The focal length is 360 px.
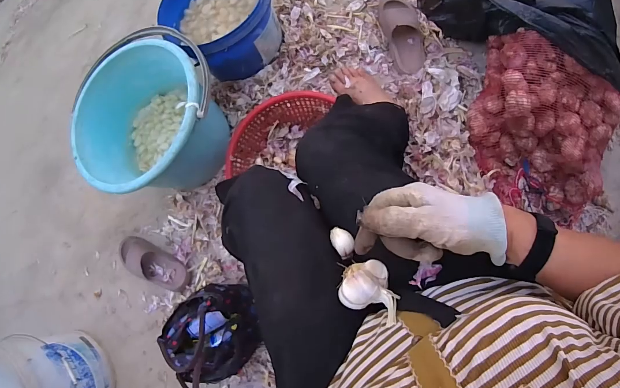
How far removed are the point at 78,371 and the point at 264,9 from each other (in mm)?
1027

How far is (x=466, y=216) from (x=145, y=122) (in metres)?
0.81

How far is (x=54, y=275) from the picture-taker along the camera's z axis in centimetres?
95.0

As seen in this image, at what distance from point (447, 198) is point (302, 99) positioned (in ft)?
1.84

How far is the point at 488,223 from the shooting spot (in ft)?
0.91

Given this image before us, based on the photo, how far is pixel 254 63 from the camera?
802 millimetres

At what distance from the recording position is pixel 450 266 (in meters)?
0.35

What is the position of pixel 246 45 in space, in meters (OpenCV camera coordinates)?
(-0.134, -0.326, 0.723)

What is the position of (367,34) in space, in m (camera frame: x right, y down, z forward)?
(0.149, -0.403, 0.830)

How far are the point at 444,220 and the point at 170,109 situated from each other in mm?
763

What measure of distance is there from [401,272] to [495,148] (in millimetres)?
548

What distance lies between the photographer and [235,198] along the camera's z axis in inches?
17.54

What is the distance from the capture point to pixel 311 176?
455mm

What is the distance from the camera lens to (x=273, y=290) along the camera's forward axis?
39.7 cm

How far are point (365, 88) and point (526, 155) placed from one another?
0.41 m

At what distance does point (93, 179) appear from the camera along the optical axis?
0.62m

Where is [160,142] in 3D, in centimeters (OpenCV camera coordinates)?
(-37.4, -13.4, 83.5)

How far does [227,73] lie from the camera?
0.82 m
